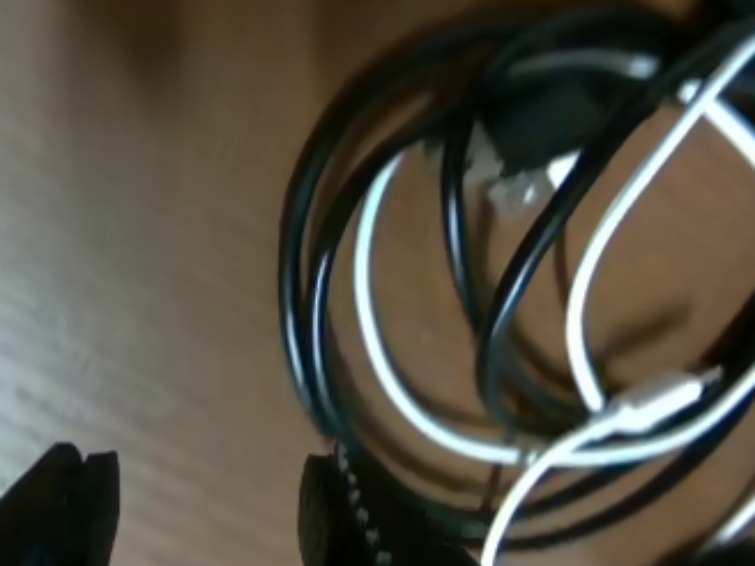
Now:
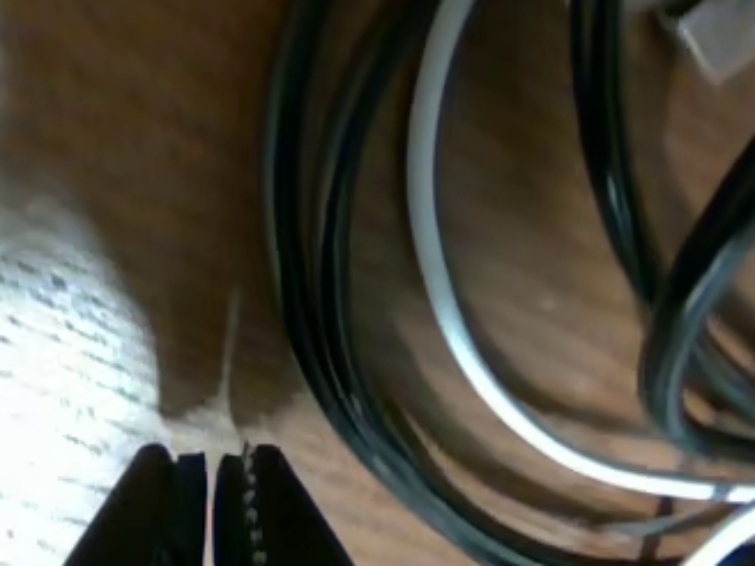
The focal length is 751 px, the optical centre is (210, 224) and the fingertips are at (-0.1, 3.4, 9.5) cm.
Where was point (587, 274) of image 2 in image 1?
[446, 320]
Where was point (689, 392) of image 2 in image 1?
[505, 395]
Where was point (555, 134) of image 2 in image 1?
[431, 243]
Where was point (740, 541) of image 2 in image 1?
[524, 492]
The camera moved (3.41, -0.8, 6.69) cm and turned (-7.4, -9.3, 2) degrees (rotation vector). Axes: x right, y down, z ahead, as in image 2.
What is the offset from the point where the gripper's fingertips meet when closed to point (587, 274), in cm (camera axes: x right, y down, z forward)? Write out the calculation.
Same point in image 1: (446, 320)
Lens distortion: small
Without the rotation = (446, 320) rotated by (7.4, 9.3, -2) degrees = (588, 214)
Disparity in y = 214 - 274 = -60 px
Pixels from centre = 214 - 224 = -10 px
Depth = (focal length * move down - pixels from centre * move ahead) / disparity = (751 * (-0.8) - (-10) * 6.69) / (-60) = (-600.8 - (-66.9)) / (-60) = -533.9 / (-60) = 8.9 cm
Right of the camera = (x - centre x) * depth / focal length = (587 - 210) * 8.9 / 751 = 4.5 cm
Down from the camera = (y - centre y) * depth / focal length = (274 - 224) * 8.9 / 751 = 0.6 cm
From the fingertips = (right, down, depth) - fingertips = (4.5, 0.6, 8.9) - (-0.1, 3.4, 9.5) = (4.6, -2.8, -0.6) cm
Between the fingers? no
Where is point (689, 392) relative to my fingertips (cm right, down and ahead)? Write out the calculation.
Same point in image 1: (505, 395)
Lens distortion: small
Without the rotation = (505, 395) rotated by (7.4, 9.3, -2) degrees = (653, 292)
Disparity in y = 292 - 392 = -100 px
Pixels from centre = 292 - 224 = 68 px
Depth = (focal length * move down - pixels from centre * move ahead) / disparity = (751 * (-0.8) - 68 * 6.69) / (-100) = (-600.8 - 454.92) / (-100) = -1055.72 / (-100) = 10.6 cm
Right of the camera = (x - centre x) * depth / focal length = (689 - 210) * 10.6 / 751 = 6.8 cm
Down from the camera = (y - centre y) * depth / focal length = (392 - 224) * 10.6 / 751 = 2.4 cm
From the fingertips = (right, down, depth) - fingertips = (6.8, 2.4, 10.6) - (-0.1, 3.4, 9.5) = (6.9, -1.0, 1.1) cm
Between the fingers? no
